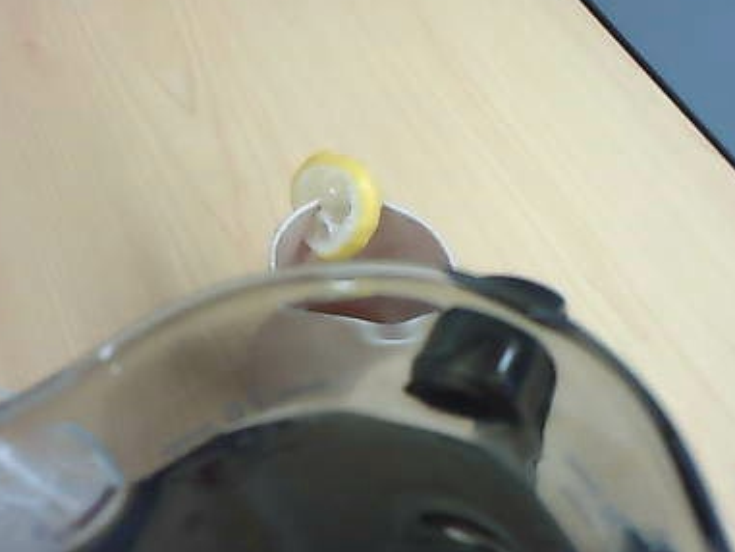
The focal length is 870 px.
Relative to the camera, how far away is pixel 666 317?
509mm

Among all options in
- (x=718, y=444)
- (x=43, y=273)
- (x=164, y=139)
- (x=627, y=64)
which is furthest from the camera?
(x=627, y=64)

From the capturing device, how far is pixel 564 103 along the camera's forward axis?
627 mm

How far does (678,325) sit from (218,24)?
34.6 cm

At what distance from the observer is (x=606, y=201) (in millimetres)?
565

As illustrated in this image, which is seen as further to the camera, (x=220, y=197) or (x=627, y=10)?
(x=627, y=10)

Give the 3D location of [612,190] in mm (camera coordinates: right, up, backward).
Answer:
(165, 57, -575)

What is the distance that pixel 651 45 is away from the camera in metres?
1.993

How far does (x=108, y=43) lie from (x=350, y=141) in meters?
0.151

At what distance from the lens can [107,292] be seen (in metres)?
0.420

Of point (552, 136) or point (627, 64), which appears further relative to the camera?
point (627, 64)

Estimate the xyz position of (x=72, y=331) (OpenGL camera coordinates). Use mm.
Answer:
(-127, -23, -403)

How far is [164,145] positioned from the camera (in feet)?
1.609

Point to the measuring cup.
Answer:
(350, 508)

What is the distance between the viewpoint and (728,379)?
0.489 meters

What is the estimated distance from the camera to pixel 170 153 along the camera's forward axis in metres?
0.487

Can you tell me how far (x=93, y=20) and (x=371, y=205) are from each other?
280mm

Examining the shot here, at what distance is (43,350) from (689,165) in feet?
1.469
